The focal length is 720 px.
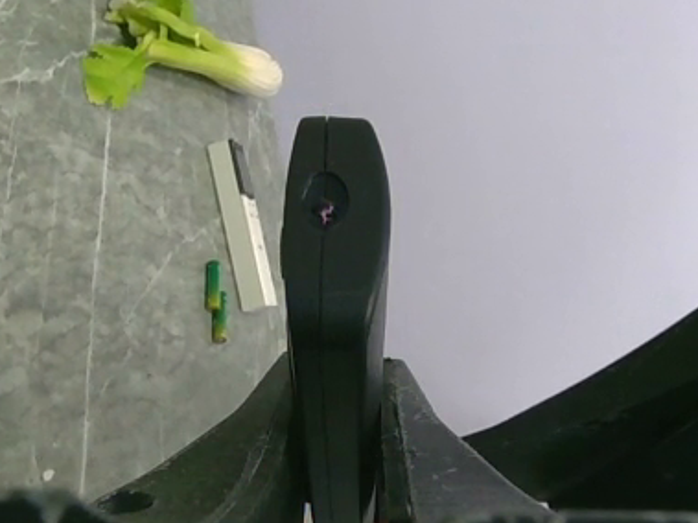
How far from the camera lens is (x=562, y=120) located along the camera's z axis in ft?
2.793

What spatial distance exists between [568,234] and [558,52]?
223 millimetres

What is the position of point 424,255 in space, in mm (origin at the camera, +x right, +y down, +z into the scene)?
(91, -7, 866)

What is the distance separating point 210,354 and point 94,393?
15.9 centimetres

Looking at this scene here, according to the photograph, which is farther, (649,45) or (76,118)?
(649,45)

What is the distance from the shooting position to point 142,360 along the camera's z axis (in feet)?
1.466

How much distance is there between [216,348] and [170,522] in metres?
0.500

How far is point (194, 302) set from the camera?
1.768 ft

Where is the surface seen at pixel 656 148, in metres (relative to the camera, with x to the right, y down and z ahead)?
(0.357, -0.131, 0.823)

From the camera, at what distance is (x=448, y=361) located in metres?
0.843

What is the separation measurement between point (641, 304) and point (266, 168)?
1.480 feet

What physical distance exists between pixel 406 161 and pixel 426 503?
82.8 cm

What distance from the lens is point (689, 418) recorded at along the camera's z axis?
0.689ft

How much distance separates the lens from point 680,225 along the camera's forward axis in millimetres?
806

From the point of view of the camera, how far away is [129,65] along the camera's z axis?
0.490m

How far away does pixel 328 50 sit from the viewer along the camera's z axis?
92.9cm

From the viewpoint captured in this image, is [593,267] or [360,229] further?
[593,267]

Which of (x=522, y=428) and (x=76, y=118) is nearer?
(x=522, y=428)

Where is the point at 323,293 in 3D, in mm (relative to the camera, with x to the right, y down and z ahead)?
(-3, 4, 87)

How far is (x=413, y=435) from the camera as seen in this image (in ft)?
0.324

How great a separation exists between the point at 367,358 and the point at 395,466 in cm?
1.4

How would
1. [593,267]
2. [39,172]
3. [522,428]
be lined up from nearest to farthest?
[522,428] < [39,172] < [593,267]

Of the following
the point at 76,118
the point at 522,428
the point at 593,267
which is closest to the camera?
the point at 522,428
